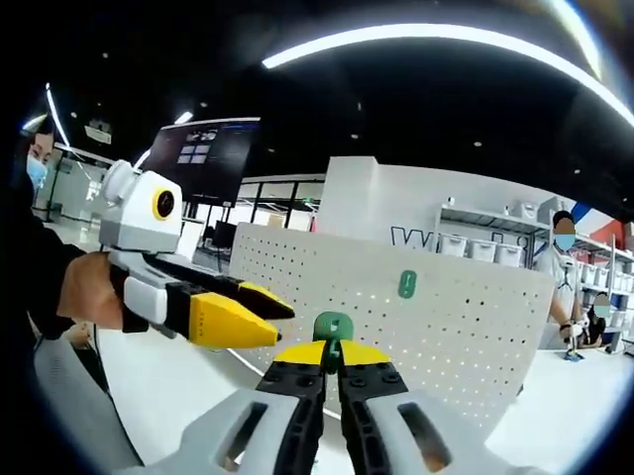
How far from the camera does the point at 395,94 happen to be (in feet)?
5.70

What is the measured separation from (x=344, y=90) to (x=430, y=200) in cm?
180.9

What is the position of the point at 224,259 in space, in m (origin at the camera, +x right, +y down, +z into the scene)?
(-1.309, 0.216, 2.400)

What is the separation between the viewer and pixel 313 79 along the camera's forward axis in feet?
5.80

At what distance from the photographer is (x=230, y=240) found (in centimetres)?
274.2

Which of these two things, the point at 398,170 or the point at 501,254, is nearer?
the point at 501,254

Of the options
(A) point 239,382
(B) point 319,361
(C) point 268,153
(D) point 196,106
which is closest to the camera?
(B) point 319,361

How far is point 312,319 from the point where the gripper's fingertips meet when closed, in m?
0.28

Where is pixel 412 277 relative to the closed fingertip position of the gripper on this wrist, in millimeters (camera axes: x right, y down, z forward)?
(120, 0, 180)

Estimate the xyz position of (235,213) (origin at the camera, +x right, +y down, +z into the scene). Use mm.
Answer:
(-2468, -775, 5122)

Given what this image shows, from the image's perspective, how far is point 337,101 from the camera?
6.751 ft

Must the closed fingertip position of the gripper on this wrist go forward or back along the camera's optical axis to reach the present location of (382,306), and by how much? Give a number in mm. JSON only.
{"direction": "forward", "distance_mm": 198}

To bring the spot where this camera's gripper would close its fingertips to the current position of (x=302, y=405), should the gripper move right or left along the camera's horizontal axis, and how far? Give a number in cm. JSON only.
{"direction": "left", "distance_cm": 1.9}

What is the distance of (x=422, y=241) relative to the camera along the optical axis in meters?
2.60

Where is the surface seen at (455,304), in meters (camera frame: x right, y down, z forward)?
(0.194, 0.095, 0.271)

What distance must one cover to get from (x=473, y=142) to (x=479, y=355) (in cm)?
269.8

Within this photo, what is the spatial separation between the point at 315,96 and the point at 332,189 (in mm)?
1414

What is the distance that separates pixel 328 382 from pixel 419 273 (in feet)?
0.90

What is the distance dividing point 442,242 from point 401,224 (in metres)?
0.85

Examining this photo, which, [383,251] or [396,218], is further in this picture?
[396,218]

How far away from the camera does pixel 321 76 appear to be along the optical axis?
1.72 meters

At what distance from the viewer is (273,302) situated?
176mm

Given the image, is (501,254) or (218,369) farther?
(501,254)

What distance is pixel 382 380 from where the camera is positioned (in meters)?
0.07

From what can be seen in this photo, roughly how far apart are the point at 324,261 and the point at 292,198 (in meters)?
4.01

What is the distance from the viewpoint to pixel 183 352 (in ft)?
1.28

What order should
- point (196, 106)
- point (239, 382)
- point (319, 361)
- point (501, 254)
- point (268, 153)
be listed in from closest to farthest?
point (319, 361), point (239, 382), point (501, 254), point (196, 106), point (268, 153)
